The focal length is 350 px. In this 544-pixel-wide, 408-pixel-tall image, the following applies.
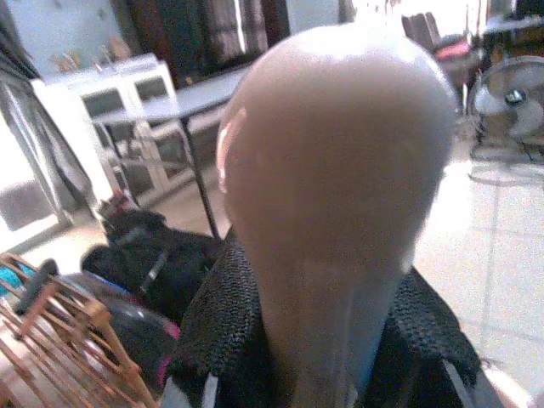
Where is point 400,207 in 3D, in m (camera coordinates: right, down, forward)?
(0.023, 0.000, 0.062)

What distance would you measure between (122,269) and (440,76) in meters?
1.086

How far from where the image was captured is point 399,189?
6.1 cm

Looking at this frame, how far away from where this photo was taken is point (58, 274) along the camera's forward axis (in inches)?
34.91

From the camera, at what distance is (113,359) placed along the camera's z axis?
806 mm

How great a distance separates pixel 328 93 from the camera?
0.057m

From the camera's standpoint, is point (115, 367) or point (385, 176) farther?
point (115, 367)

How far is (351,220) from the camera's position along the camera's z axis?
6.2cm

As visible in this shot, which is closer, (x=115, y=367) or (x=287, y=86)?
(x=287, y=86)

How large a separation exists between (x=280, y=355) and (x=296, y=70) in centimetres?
4.9

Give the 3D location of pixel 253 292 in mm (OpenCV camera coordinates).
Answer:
(-4, 16, 62)

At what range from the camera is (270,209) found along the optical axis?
64 millimetres

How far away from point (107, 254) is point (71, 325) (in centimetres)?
38.1

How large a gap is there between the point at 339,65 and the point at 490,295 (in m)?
1.269

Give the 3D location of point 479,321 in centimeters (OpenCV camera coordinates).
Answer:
(60.3, 34.1, 101.9)

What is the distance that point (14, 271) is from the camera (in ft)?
3.127

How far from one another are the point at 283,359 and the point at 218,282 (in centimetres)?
1.8

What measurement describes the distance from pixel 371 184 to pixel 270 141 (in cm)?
1.9

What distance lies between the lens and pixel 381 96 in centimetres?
5.7

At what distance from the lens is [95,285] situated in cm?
93.7
